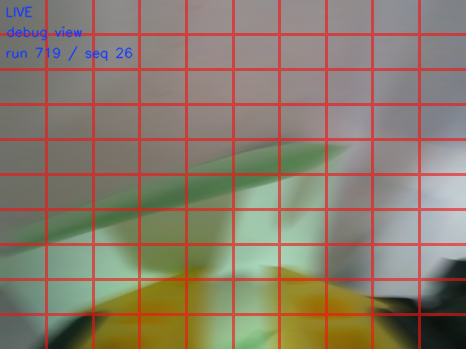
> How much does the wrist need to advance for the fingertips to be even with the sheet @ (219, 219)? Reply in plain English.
Around 0.8 centimeters to go.
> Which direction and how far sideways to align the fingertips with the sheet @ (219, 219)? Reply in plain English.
My estimate is 0.6 centimeters left.
